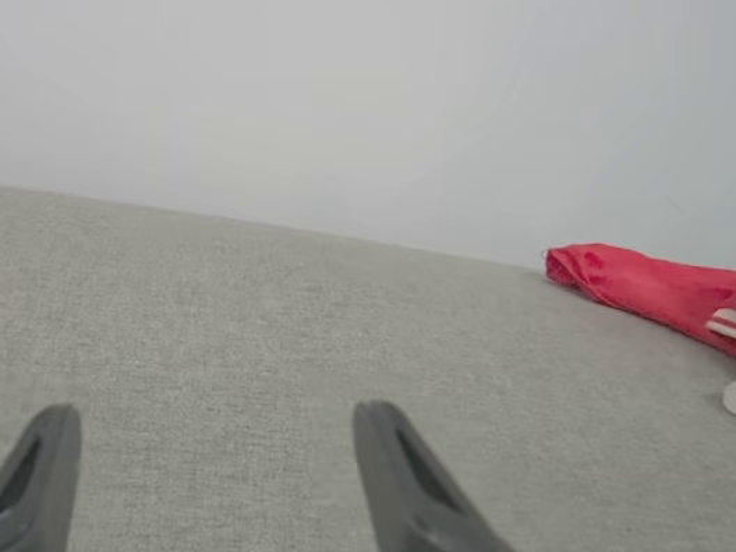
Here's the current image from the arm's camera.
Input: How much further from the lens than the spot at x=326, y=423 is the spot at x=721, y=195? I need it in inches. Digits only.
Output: 17.1
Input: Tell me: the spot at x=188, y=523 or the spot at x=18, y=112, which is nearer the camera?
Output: spot at x=188, y=523
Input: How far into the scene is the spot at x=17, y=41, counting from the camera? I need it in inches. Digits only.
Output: 19.5
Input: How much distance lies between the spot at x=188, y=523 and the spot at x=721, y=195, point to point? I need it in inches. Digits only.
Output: 25.1
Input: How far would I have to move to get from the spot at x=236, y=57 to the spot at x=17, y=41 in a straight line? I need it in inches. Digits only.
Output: 6.6
